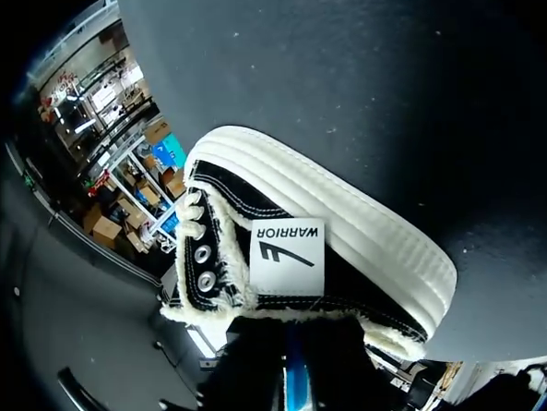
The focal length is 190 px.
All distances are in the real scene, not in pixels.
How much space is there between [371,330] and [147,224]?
3.36m

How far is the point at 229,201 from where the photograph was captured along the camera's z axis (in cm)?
11.9

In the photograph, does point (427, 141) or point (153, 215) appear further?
point (153, 215)

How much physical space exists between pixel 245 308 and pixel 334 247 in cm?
4.9

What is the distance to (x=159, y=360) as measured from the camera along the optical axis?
221.0cm

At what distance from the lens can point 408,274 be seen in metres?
0.07

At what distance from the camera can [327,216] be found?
88mm

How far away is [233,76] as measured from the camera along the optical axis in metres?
0.10

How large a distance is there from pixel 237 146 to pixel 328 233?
0.08 m

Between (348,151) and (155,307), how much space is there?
4761 mm

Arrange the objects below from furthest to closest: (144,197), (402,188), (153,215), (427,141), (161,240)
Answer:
1. (161,240)
2. (153,215)
3. (144,197)
4. (402,188)
5. (427,141)

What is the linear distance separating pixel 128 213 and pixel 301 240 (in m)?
3.07

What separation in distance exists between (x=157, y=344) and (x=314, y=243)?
4298mm

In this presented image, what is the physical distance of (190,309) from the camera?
0.273ft

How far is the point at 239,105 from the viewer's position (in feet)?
0.40

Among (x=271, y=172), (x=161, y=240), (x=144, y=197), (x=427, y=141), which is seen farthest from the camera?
(x=161, y=240)

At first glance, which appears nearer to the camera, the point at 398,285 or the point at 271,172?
the point at 398,285

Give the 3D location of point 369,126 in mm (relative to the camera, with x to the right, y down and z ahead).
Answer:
(36, -32, 65)

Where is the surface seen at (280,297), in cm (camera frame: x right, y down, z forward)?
(0.3, 4.1, 7.9)

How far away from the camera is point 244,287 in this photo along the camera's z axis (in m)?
0.08

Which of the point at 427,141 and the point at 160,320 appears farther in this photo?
the point at 160,320

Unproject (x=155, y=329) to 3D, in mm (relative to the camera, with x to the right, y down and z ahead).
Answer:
(-2536, 2429, 2842)

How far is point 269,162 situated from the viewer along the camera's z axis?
113 mm
